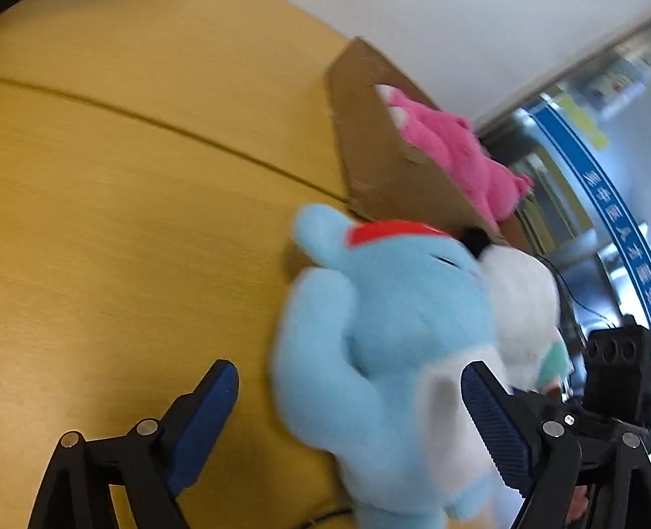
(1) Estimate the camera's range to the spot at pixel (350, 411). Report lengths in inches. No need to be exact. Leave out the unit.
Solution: 5
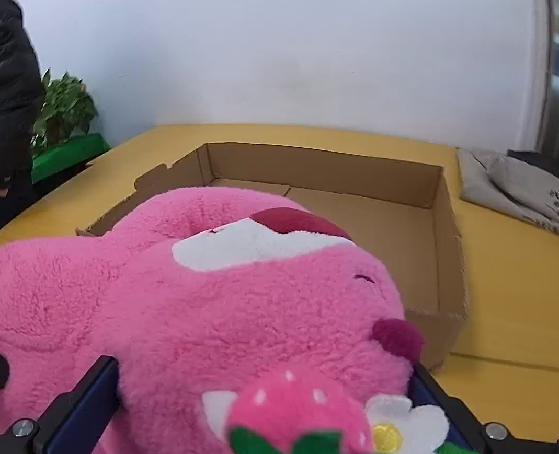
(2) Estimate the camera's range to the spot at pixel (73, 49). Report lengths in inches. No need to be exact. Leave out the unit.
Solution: 42
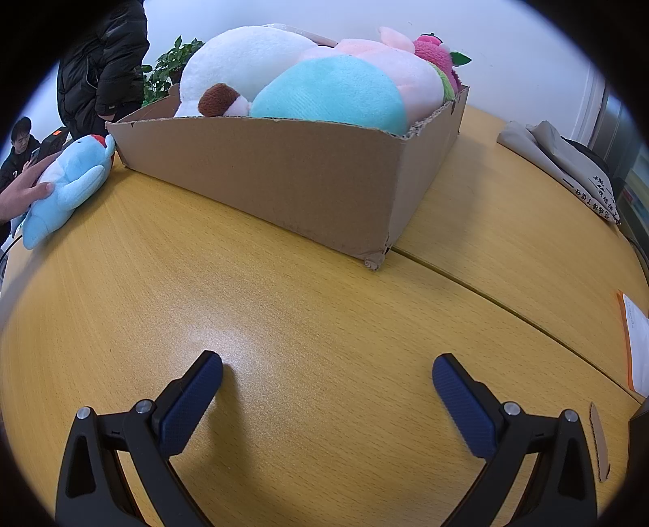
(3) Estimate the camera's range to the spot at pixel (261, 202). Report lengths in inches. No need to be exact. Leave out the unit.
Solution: 6
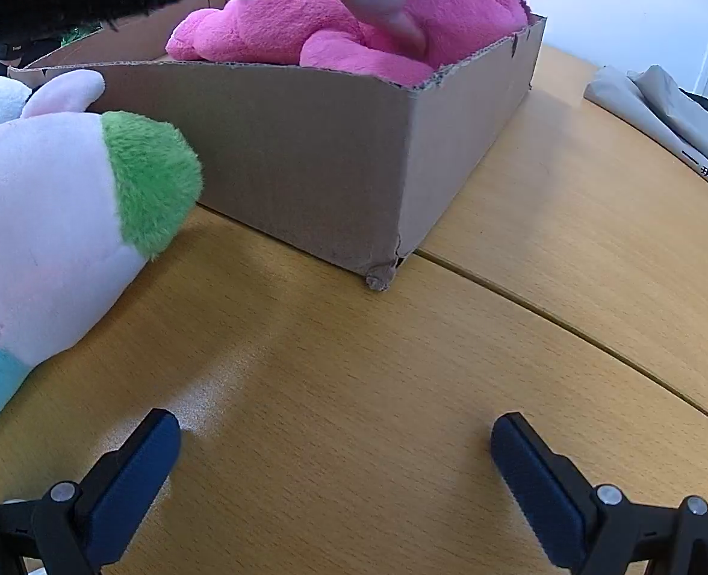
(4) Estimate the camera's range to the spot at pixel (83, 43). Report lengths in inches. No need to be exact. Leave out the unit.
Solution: 11
